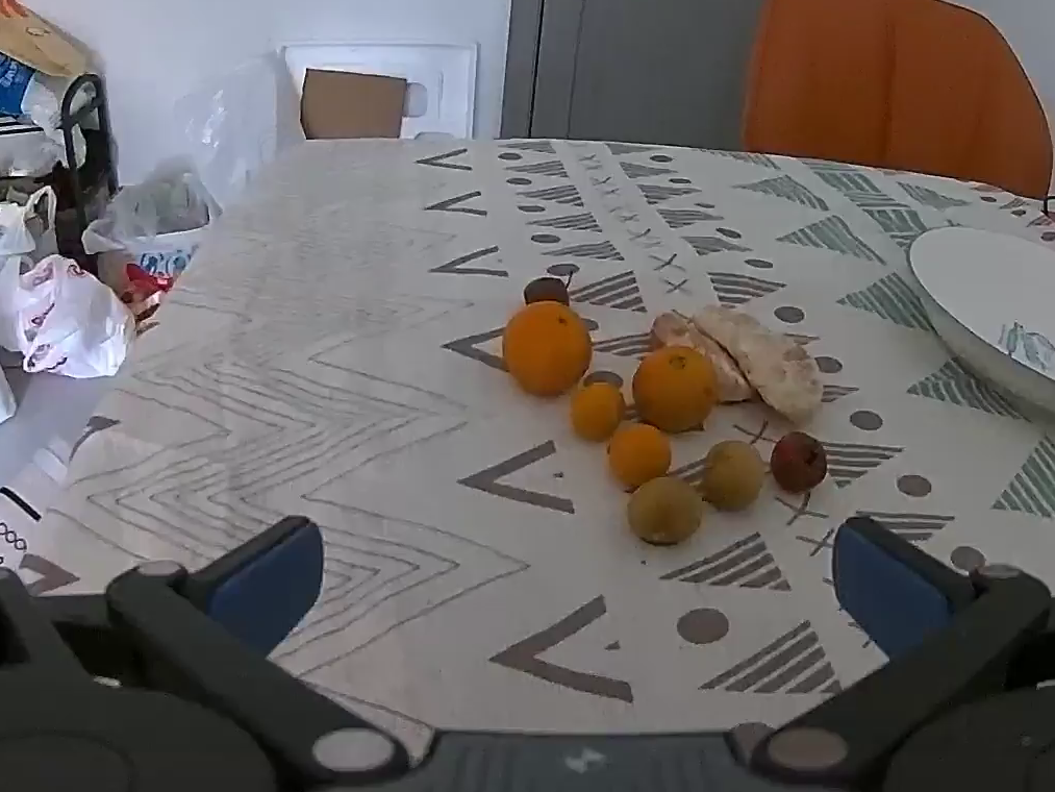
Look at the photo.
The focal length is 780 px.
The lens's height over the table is 22.2 centimetres.
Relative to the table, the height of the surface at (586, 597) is 0.0 centimetres.
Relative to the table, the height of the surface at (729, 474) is 1.6 centimetres.
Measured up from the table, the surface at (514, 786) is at 16.2 centimetres.
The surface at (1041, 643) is 15.5 centimetres above the table.
